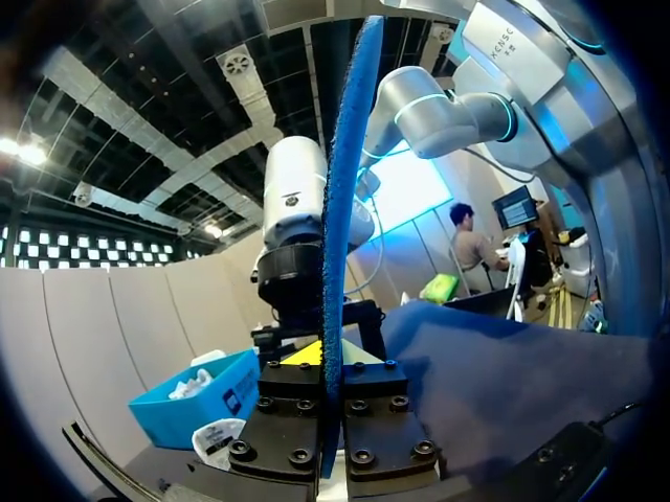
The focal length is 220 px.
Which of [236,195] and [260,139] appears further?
[236,195]

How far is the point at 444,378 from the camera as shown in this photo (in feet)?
1.041

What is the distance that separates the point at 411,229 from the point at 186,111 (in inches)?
216.91

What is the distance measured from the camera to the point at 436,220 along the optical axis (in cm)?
185.8

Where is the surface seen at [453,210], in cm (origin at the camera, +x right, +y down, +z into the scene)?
(106.1, -40.2, 171.7)

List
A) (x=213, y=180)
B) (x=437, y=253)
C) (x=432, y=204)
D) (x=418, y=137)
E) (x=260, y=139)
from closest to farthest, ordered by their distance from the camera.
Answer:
(x=418, y=137) → (x=432, y=204) → (x=437, y=253) → (x=260, y=139) → (x=213, y=180)

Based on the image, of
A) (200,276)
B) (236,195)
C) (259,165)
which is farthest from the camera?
(236,195)

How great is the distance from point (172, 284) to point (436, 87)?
2.705 m

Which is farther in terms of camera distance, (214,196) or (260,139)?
(214,196)

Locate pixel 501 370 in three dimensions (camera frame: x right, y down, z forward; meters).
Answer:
(0.266, 0.181, 0.238)

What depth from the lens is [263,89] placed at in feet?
13.037

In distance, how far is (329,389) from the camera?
7.6 centimetres

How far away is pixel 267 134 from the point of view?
540.2 cm

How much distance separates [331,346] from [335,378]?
0.049 feet

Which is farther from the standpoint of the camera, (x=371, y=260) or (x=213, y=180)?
(x=213, y=180)

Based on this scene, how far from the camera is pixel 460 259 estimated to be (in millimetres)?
1614

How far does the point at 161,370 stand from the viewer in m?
1.481

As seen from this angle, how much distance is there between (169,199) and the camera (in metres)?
5.745

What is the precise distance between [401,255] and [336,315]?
2115 mm

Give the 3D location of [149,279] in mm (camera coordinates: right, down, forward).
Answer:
(-1954, 249, 1745)

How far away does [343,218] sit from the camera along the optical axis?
63 mm

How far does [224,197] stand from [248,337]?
601.7cm

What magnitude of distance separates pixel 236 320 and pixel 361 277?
5.184 ft
